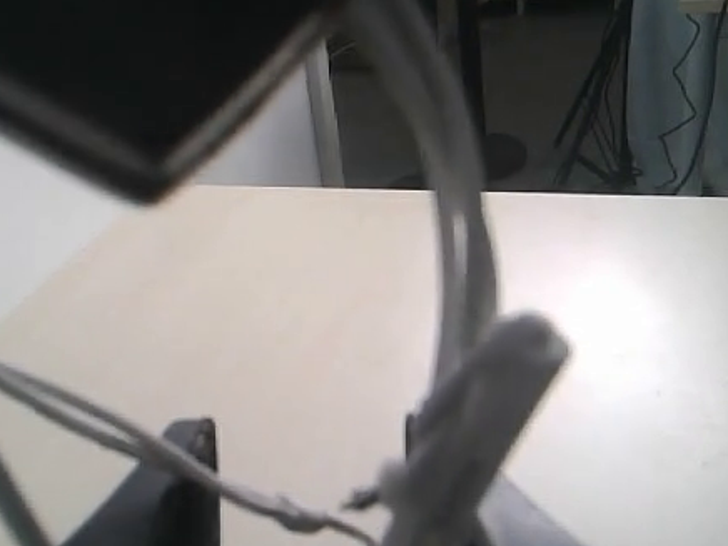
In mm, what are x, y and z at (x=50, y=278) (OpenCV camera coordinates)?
(-338, 6, 866)

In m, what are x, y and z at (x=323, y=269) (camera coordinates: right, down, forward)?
(-0.041, -0.003, 0.820)

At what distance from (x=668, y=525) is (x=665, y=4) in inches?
74.03

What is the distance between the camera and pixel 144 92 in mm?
78

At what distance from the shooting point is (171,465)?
99 millimetres

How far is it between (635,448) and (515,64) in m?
3.255

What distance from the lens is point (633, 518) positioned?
20.46 inches

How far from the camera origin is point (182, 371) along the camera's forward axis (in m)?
0.698

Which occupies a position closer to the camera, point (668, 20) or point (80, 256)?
point (80, 256)

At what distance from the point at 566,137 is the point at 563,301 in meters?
2.127

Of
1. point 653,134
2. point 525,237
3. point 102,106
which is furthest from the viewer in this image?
point 653,134

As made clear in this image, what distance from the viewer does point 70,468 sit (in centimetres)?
60.7

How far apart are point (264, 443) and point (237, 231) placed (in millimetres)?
362

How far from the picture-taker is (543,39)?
12.704 feet

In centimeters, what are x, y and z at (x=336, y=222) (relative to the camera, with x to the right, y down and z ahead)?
(-3.1, -5.6, 90.7)

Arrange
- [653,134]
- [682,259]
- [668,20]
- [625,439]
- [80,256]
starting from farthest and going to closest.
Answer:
[653,134]
[668,20]
[80,256]
[682,259]
[625,439]

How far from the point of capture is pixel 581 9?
419.2 centimetres

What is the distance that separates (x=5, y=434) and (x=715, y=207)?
2.256 ft

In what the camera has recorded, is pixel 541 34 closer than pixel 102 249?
No

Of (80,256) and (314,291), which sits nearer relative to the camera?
(314,291)

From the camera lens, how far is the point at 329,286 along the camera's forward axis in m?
0.791

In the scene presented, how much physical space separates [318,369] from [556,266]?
0.828 ft

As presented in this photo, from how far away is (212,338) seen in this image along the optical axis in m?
0.736
